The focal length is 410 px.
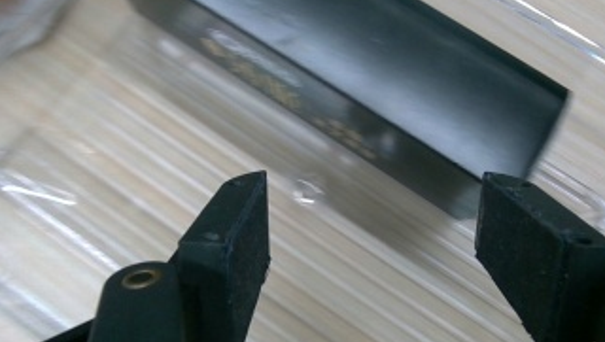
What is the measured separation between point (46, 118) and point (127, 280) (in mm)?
168

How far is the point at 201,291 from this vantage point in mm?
71

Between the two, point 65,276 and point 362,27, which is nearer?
point 362,27

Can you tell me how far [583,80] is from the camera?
0.667 feet

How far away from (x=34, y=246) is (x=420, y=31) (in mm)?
182

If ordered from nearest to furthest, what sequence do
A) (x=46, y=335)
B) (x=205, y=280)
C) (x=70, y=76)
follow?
(x=205, y=280), (x=46, y=335), (x=70, y=76)

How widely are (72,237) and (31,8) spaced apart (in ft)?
0.359

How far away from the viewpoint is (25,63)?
21.0cm

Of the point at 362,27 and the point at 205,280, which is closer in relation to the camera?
the point at 205,280

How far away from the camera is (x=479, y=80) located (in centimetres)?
13.4

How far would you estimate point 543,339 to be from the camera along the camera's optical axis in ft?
0.236

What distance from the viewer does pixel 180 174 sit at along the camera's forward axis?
194 mm

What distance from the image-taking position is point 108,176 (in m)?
0.195

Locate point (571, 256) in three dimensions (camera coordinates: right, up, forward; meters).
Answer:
(0.046, -0.014, 0.066)

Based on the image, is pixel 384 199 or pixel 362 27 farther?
pixel 384 199

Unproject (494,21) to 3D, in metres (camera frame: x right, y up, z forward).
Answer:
(0.103, 0.080, 0.213)

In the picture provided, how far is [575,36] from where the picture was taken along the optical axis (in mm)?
210

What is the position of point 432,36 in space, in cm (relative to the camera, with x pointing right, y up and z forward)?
(4.4, 4.6, 13.8)

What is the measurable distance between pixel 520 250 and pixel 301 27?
3.90 inches

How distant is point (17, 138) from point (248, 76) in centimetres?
11.1

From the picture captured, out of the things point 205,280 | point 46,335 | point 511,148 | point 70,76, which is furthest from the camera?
point 70,76

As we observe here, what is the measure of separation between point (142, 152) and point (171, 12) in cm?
6.4

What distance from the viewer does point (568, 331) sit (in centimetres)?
6.9
